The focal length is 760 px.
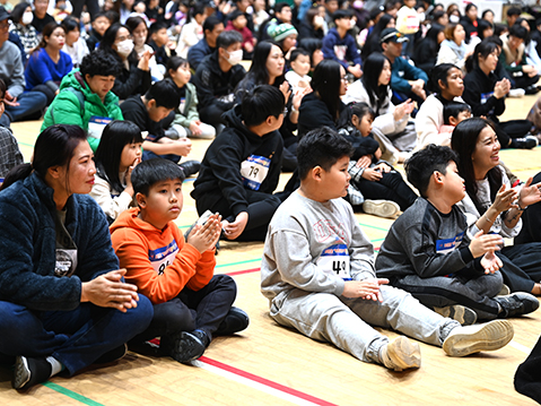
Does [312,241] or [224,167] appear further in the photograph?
[224,167]

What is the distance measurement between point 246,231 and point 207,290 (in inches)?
65.7

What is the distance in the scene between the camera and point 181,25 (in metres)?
16.3

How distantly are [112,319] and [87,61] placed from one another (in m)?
3.03

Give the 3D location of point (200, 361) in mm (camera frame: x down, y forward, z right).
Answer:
(634, 3048, -281)

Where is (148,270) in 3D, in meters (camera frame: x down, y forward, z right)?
(0.27, 3.04, -0.49)

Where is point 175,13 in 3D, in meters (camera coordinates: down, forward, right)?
(-4.30, 17.22, -2.15)

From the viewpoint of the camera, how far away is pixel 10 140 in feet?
13.6

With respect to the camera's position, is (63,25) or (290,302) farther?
(63,25)

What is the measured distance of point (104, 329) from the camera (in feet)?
9.18

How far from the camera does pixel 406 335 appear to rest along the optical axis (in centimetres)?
341

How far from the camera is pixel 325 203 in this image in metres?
3.49

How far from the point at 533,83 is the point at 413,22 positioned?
8.82 feet

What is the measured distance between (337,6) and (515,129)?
338 inches

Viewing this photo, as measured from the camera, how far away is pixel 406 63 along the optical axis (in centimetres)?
994

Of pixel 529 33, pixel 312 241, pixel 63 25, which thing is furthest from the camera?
pixel 529 33

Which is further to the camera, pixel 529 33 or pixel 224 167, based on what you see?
pixel 529 33

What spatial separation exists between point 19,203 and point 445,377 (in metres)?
1.73

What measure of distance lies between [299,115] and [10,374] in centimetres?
381

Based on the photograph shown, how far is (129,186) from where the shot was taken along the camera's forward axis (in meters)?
4.45

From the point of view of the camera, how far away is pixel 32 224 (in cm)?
269

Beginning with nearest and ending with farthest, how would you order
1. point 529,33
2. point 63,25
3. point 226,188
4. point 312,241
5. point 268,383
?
1. point 268,383
2. point 312,241
3. point 226,188
4. point 63,25
5. point 529,33

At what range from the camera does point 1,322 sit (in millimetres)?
2608
